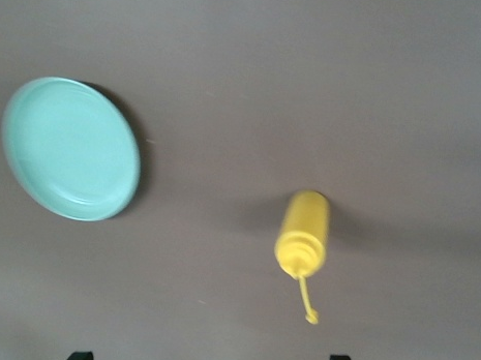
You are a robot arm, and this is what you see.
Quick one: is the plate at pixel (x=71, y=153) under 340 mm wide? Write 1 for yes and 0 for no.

1

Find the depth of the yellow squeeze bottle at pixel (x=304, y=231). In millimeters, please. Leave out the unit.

405

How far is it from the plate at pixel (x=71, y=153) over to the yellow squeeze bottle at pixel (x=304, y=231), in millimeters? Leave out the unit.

361

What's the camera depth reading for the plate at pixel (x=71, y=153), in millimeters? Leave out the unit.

567

